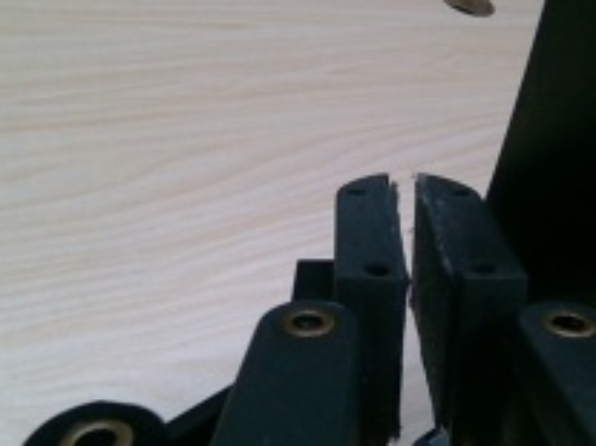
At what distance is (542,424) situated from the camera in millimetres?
67

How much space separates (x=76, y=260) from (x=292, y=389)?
8.78 inches

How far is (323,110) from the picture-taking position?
37.1 cm

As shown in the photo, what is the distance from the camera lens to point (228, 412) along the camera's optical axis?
6.2cm

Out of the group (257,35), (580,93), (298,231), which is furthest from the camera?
(257,35)

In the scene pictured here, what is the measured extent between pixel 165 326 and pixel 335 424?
0.669 feet

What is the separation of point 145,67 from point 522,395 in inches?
13.02

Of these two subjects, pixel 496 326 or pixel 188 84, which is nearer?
pixel 496 326

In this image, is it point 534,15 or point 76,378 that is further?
point 534,15

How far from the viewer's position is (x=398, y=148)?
14.18 inches

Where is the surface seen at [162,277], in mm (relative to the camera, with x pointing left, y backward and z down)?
(56, -270, 23)

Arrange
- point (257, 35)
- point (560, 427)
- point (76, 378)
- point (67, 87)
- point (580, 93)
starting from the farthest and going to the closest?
point (257, 35) → point (67, 87) → point (76, 378) → point (580, 93) → point (560, 427)

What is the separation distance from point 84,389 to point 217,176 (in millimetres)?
124

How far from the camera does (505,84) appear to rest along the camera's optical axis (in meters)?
0.433

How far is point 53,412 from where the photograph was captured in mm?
224

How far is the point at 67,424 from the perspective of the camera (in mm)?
65

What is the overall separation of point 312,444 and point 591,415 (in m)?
0.027

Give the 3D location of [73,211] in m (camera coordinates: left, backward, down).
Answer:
(0.098, -0.286, -0.005)

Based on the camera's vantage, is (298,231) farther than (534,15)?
No

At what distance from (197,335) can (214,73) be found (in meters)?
0.179

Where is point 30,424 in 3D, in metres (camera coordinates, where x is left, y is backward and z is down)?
(0.090, -0.220, 0.068)

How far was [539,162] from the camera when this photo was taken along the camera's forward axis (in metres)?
0.104

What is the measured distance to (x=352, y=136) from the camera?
1.177 feet
